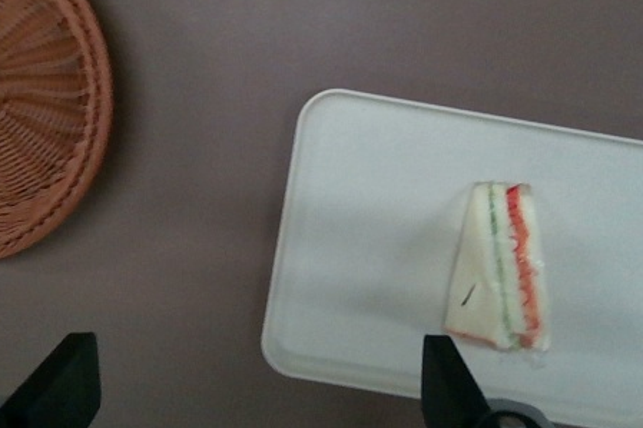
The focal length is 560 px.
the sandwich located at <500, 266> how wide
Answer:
7.6 centimetres
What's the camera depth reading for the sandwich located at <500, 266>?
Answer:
44.1 centimetres
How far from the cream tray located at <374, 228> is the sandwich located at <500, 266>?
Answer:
11.3 centimetres
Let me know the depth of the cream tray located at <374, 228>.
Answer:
50.1 centimetres
